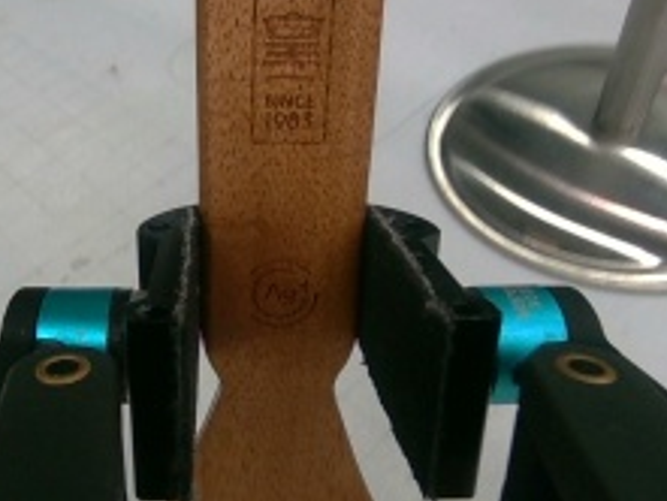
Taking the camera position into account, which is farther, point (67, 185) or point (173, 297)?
point (67, 185)

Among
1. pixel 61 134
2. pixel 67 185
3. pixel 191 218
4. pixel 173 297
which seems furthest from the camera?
pixel 61 134

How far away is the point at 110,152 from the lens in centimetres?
32.0

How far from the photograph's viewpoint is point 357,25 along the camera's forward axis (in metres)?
0.087

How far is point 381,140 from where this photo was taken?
0.317 metres

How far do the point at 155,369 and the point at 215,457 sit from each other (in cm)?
3.3

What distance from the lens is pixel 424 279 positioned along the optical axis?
0.263 ft

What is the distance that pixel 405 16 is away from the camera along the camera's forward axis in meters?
0.382

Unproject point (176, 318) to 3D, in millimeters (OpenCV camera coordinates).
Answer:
(-17, 7, 68)

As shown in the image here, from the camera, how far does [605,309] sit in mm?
254

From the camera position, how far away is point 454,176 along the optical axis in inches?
11.61

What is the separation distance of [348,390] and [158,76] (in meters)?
0.219

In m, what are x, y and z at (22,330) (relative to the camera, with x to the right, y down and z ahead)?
(-0.037, 0.010, 0.074)

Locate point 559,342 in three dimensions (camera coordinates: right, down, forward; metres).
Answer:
(0.024, 0.010, 0.076)

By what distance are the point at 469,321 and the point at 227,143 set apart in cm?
3.8

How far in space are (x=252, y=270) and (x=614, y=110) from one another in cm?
23.2

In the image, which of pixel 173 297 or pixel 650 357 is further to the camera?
pixel 650 357

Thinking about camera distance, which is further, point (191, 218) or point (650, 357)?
point (650, 357)

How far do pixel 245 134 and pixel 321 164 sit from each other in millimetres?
11

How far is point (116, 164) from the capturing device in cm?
31.5

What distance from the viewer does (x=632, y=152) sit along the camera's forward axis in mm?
294

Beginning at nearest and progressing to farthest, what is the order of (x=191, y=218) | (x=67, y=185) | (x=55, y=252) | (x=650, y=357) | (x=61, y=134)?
(x=191, y=218) < (x=650, y=357) < (x=55, y=252) < (x=67, y=185) < (x=61, y=134)
